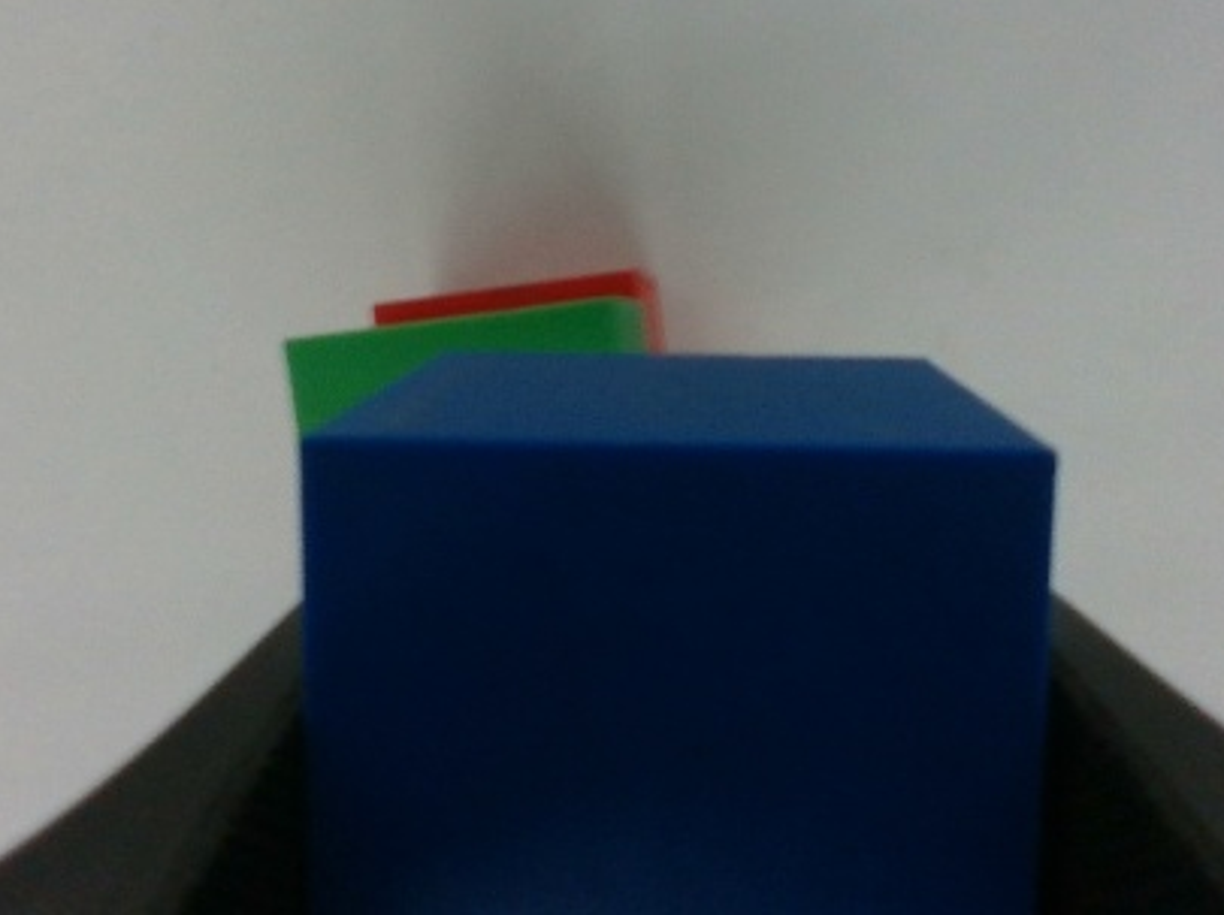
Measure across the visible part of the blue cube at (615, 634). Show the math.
Actual span ~ 5.5 cm
Edge pixels: (303, 634), (1050, 634)
Span in the image = 1050 - 303 = 747 px
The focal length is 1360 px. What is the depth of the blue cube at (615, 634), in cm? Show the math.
Depth = focal length * actual span / span in the image = 1360 * 5.5 / 747 = 10.0 cm
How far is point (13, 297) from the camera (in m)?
0.289
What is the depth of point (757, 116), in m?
0.285
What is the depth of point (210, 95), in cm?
29.0
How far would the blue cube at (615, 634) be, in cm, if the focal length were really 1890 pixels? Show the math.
Depth = focal length * actual span / span in the image = 1890 * 5.5 / 747 = 13.9 cm
